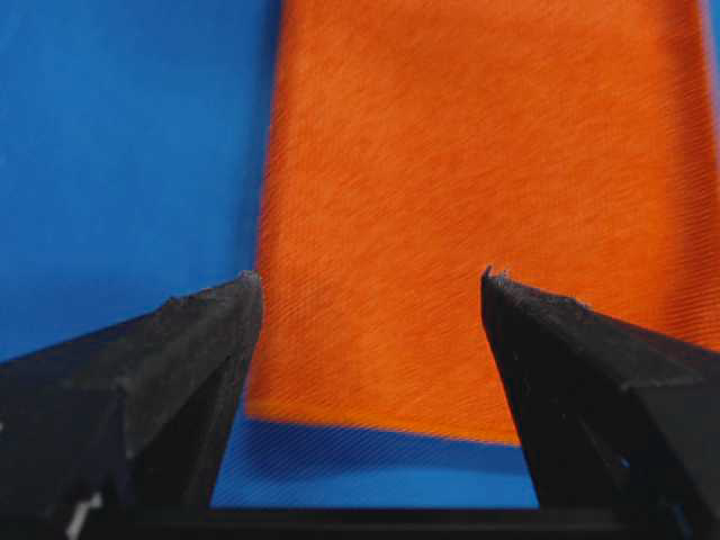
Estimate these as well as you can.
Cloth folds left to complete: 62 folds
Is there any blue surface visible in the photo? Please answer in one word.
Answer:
Yes
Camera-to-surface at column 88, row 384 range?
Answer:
8.4 centimetres
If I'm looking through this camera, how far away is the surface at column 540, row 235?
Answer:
22.7 centimetres
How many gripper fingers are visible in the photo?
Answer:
Two fingers
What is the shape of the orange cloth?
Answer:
Roughly rectangular
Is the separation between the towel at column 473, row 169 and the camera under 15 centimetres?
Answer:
Nope
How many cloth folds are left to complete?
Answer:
There are 62 folds left to complete.
